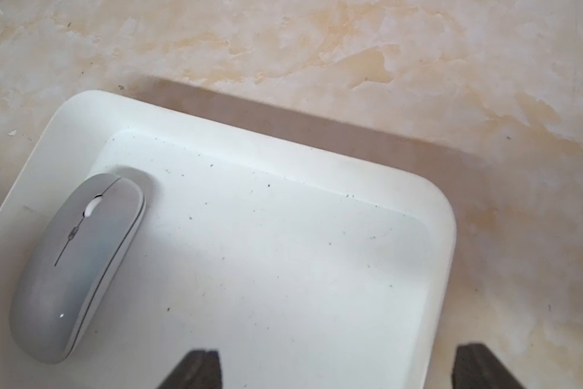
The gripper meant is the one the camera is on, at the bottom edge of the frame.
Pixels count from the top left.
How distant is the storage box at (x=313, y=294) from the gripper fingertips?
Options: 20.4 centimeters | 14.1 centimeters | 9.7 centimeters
14.1 centimeters
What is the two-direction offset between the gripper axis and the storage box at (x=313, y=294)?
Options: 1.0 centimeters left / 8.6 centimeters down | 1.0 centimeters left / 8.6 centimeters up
1.0 centimeters left / 8.6 centimeters down
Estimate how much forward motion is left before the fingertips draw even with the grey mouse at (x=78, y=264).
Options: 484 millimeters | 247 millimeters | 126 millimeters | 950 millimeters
126 millimeters
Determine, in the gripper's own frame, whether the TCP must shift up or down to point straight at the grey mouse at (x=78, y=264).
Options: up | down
down
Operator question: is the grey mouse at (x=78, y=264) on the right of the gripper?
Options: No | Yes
No
